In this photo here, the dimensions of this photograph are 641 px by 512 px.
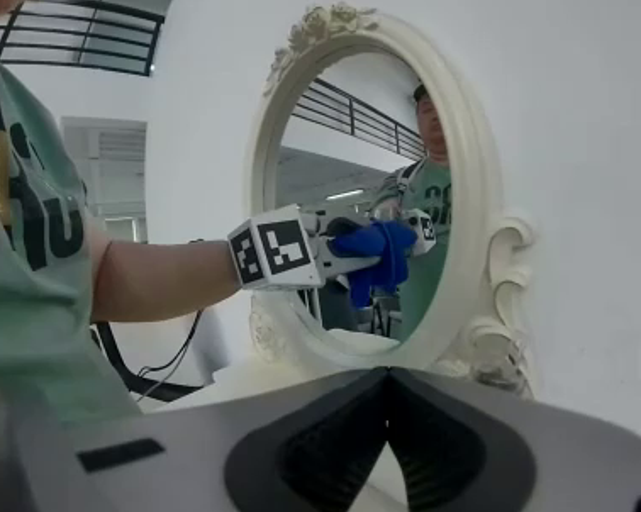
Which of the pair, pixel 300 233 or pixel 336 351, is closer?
pixel 300 233

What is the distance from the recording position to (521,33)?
0.567ft

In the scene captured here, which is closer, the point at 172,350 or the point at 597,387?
the point at 597,387

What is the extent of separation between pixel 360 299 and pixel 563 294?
0.285 m

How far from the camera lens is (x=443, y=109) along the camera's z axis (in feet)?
0.824

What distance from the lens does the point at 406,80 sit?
0.321m

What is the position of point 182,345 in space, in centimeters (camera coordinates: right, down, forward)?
(-49.8, 31.1, 88.3)

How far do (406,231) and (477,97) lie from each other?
0.675 feet

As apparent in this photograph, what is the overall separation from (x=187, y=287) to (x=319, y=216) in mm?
184

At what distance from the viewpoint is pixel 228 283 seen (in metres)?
0.324

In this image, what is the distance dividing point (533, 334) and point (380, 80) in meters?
0.444

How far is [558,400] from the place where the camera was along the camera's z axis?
0.713 ft

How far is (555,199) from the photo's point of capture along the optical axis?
0.631ft

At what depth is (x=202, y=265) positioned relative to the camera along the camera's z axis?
31.3 cm

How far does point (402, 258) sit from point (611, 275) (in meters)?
0.267

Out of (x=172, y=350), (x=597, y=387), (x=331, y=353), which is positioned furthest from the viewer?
(x=172, y=350)

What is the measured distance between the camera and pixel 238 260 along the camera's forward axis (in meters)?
0.287

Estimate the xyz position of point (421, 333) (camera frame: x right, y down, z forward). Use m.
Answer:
(0.135, 0.109, 0.326)

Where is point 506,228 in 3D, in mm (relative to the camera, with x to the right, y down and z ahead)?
(192, -28, 219)

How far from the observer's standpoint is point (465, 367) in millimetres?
283

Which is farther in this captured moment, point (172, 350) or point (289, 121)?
point (172, 350)

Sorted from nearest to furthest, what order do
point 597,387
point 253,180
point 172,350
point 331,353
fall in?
point 597,387
point 331,353
point 253,180
point 172,350

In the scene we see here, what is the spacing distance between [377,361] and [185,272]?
1.009 feet
